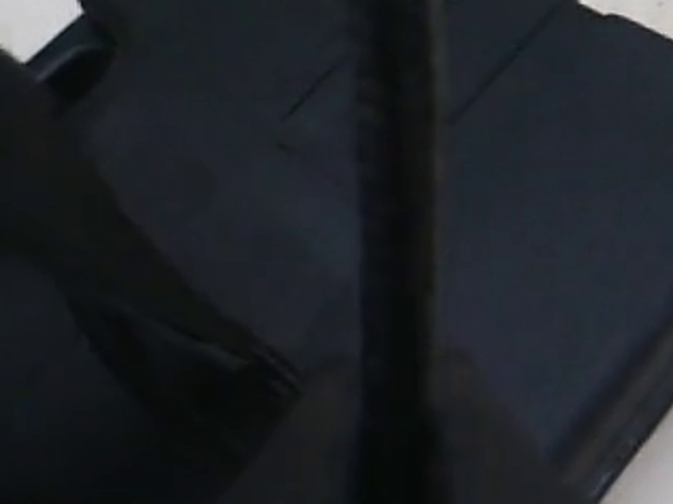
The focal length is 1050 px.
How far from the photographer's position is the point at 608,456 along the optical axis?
0.725 feet

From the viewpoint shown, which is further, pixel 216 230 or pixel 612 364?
pixel 216 230

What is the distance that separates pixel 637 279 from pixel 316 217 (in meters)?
0.077

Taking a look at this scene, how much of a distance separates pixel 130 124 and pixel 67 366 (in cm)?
7.0

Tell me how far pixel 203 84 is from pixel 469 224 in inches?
3.47

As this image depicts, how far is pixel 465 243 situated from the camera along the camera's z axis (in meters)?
0.245

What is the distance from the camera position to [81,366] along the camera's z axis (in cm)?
25.5

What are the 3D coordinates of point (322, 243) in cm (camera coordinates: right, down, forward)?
(-0.3, -0.2, 25.4)

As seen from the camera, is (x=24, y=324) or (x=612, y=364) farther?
(x=24, y=324)

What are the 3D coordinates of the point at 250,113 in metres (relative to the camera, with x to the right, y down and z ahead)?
(-0.023, -0.037, 0.277)

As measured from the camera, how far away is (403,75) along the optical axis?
0.086 metres

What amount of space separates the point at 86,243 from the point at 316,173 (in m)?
0.100

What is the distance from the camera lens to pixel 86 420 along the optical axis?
0.248m

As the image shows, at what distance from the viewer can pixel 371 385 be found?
10.5 centimetres

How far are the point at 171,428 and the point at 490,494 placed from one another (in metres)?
0.163

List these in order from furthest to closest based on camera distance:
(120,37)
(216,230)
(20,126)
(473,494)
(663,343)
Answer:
(120,37) → (216,230) → (663,343) → (20,126) → (473,494)

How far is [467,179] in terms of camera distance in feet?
0.828

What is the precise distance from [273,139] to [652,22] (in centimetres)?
14.9

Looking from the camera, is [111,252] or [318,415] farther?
[111,252]

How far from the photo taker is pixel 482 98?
0.263m

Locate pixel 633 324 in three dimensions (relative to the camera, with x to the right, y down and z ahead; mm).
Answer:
(64, 16, 228)

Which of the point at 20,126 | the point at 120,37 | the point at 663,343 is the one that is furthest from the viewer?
the point at 120,37

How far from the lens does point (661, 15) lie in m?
0.345
